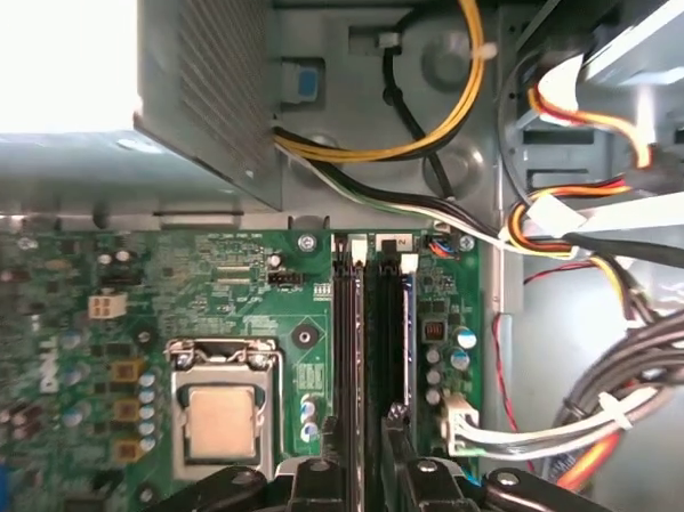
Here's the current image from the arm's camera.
Q: Find the distance between the CPU socket at <222, 417> and the camera.
A: about 20.3 centimeters
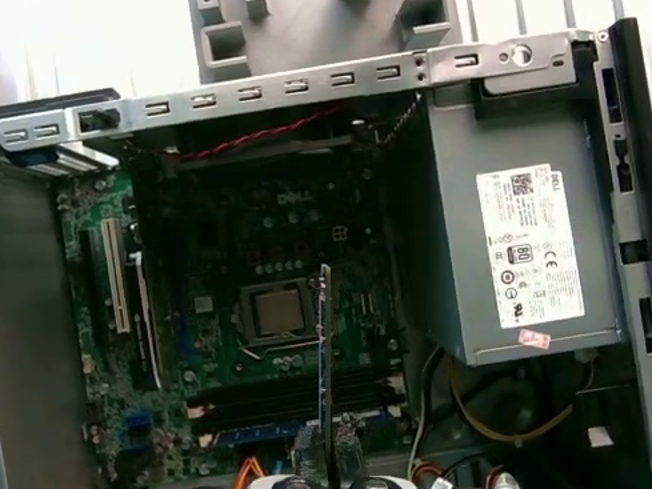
Q: Find the distance between the power supply at <522, 251> and the camera.
A: about 26.8 centimeters
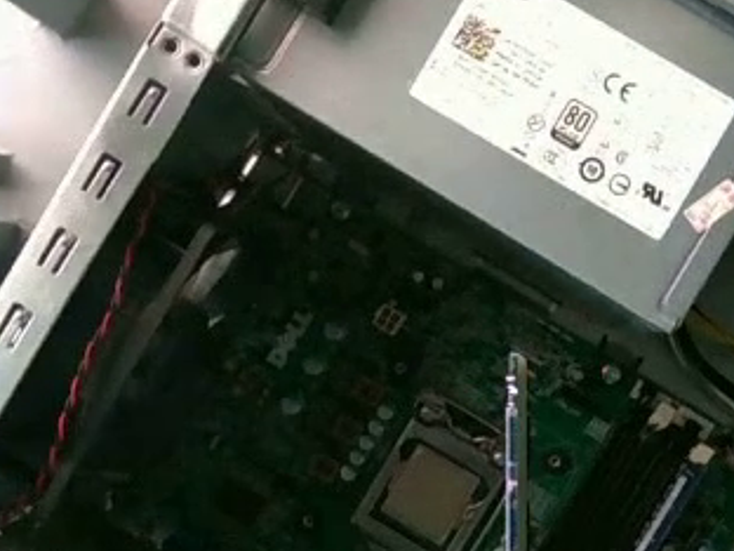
Q: Find the distance between the point at <469, 55> and the camera.
A: about 24.9 centimeters
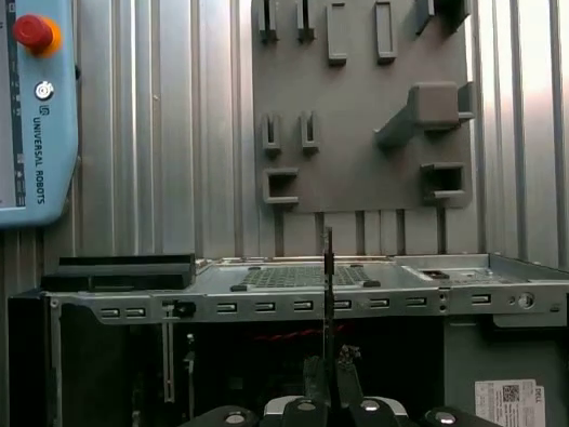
Q: Find the distance between the point at <446, 287> and the camera.
A: about 24.7 centimeters
